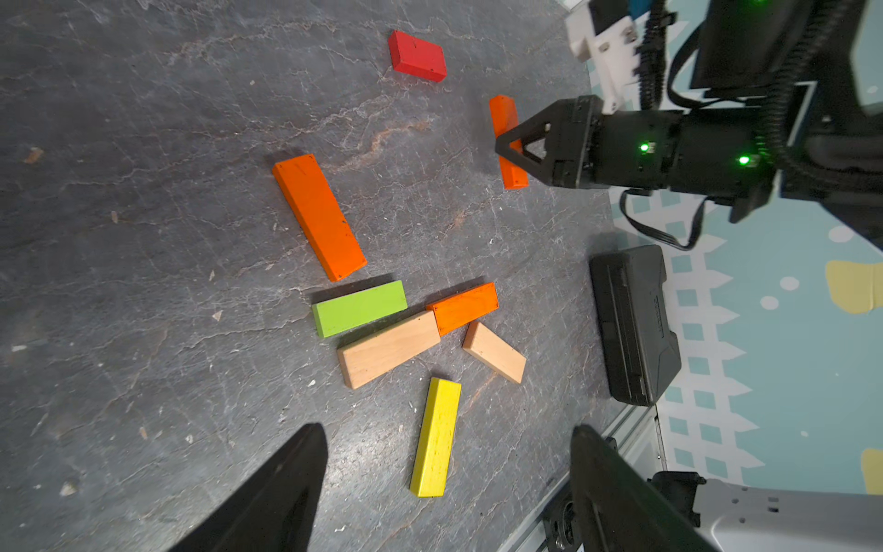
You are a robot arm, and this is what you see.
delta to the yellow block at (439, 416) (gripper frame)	Left by 0.4 cm, down by 15.1 cm and forward by 13.0 cm.
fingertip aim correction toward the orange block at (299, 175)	Left by 10.6 cm and up by 4.3 cm.
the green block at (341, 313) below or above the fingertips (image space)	Above.
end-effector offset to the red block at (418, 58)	Left by 2.6 cm, up by 12.4 cm and forward by 30.5 cm.
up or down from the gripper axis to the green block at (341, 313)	Down.
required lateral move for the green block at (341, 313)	Left.
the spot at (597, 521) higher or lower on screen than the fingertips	Lower.
